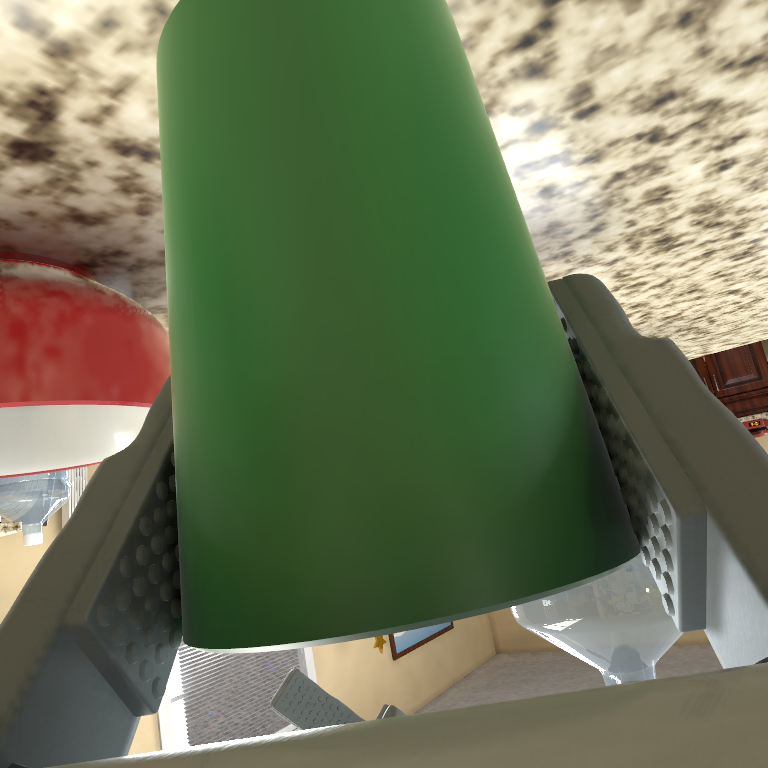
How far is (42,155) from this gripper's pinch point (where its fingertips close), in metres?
0.188

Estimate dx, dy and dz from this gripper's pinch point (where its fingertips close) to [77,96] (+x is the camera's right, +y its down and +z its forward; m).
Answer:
(-0.108, -0.093, 0.075)

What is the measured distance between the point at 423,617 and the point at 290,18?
0.088 metres

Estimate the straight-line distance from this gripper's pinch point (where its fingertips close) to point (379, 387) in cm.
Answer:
6.7

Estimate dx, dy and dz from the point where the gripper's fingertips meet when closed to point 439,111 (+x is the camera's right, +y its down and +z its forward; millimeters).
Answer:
(8, -35, -49)

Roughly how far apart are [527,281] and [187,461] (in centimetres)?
5.7

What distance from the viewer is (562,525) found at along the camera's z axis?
3.14 inches

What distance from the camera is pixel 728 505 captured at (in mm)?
69

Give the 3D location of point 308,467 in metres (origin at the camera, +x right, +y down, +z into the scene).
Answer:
(-0.009, 0.010, 0.078)

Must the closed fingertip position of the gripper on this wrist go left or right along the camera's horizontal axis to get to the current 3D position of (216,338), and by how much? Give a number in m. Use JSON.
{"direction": "left", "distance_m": 0.024}

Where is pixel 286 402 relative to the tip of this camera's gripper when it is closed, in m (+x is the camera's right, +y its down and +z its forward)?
(-0.013, 0.010, -0.065)

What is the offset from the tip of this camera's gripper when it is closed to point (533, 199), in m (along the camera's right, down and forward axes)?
(0.086, -0.099, 0.219)

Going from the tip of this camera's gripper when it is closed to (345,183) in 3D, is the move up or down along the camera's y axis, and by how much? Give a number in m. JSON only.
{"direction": "up", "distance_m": 0.021}

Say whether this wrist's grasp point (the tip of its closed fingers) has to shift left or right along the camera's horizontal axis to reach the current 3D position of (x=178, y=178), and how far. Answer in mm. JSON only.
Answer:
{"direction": "left", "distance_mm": 33}

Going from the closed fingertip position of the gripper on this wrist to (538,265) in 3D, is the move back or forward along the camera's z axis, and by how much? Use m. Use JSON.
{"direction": "back", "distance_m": 0.043}

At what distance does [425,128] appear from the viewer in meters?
0.094

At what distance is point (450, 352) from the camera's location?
0.270 feet

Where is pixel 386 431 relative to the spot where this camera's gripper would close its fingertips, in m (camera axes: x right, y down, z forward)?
(0.000, 0.013, -0.068)

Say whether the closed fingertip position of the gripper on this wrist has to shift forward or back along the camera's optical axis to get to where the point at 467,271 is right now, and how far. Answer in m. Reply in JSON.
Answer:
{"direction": "back", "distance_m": 0.058}

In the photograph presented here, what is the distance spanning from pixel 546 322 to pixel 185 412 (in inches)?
2.19
